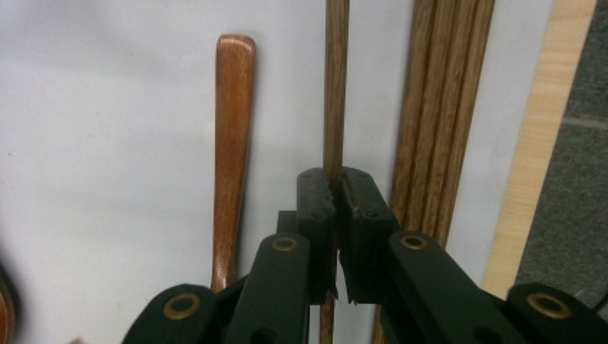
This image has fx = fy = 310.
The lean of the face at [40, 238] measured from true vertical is 90 deg.
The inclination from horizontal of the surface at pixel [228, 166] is 2 deg.
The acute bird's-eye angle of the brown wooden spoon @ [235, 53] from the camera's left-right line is 85 deg.
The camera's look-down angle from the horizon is 79 deg.
